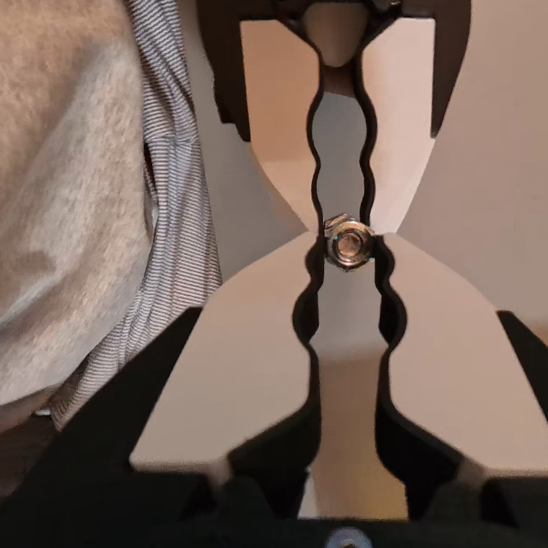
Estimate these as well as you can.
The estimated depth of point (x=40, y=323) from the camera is 30 cm.
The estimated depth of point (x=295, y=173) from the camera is 16 cm.
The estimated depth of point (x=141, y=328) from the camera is 38 cm.
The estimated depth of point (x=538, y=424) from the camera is 6 cm.
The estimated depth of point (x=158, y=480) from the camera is 7 cm.
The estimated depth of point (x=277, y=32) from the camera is 15 cm.
